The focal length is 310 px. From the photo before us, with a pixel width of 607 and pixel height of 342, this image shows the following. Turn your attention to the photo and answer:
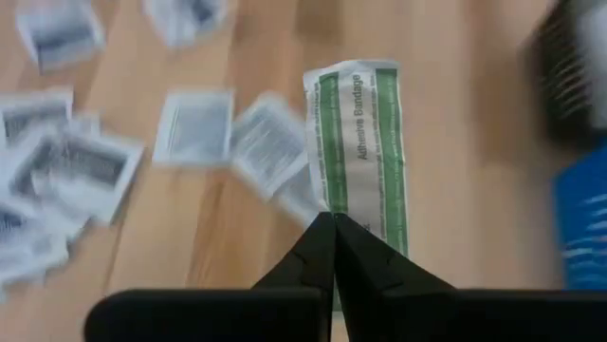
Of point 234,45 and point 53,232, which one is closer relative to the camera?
point 53,232

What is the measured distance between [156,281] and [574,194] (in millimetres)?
259

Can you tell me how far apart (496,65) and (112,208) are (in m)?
0.29

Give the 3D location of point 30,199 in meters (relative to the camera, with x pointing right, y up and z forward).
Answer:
(-0.157, -0.015, 0.176)

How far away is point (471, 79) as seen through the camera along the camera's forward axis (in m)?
0.23

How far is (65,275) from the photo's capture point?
6.96 inches

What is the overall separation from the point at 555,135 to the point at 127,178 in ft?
0.91

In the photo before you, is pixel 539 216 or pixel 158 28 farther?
pixel 158 28

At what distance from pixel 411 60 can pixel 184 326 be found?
240mm

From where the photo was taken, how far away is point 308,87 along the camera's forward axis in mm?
122

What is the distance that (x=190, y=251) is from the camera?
185 mm

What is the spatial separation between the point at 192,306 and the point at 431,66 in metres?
0.24

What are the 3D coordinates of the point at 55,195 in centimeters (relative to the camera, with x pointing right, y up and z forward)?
(-14.1, -1.3, 17.4)

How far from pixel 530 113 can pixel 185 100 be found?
0.25 metres

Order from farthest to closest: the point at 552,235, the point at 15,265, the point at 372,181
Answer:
1. the point at 552,235
2. the point at 15,265
3. the point at 372,181

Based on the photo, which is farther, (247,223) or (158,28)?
(158,28)

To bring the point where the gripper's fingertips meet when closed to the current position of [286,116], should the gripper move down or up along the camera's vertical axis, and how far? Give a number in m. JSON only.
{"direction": "up", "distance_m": 0.056}

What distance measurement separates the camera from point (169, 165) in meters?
0.20

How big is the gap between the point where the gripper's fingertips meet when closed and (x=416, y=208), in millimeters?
112

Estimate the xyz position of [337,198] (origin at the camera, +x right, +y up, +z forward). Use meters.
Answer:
(0.012, -0.010, 0.116)

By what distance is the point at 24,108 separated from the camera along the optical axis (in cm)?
19.9

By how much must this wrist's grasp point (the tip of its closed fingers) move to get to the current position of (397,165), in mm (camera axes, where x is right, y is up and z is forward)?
(25, 21, 9)

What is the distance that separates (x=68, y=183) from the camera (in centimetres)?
17.6

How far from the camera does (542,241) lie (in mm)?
201

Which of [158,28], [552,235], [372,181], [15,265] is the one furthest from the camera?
[158,28]

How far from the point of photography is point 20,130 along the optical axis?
19.5 cm

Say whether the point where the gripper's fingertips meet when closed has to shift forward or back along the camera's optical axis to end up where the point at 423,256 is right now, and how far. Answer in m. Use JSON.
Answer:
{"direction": "forward", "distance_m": 0.084}
